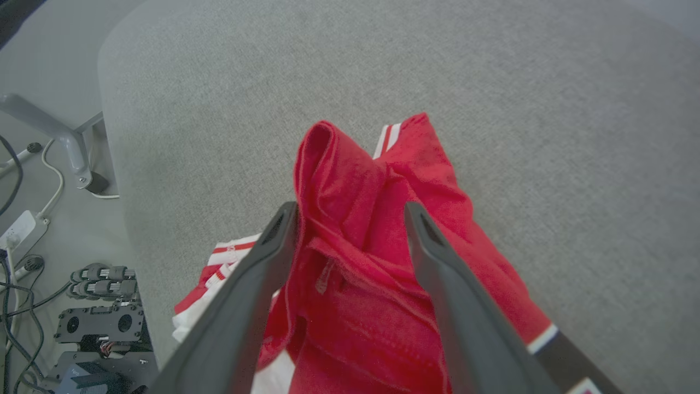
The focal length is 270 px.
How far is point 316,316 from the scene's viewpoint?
12.9cm

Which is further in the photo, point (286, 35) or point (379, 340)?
point (286, 35)

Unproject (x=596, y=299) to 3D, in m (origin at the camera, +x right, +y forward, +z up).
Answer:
(0.123, 0.127, -0.052)

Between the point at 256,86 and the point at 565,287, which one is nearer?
the point at 565,287

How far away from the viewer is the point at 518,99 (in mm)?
183

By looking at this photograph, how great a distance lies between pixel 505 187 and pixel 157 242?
0.254m

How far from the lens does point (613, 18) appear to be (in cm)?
20.9

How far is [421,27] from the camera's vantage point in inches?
9.15

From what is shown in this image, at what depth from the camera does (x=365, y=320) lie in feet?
0.409

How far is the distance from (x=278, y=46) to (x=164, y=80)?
0.433 feet

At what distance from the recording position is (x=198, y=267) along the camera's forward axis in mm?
187

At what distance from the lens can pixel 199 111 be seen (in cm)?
24.5

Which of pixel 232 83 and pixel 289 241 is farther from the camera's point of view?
pixel 232 83

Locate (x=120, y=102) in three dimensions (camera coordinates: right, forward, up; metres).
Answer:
(-0.258, 0.293, 0.104)

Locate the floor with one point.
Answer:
[60,50]

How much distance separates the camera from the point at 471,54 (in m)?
0.208

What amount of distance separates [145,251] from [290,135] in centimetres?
14.9

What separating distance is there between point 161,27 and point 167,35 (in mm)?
32
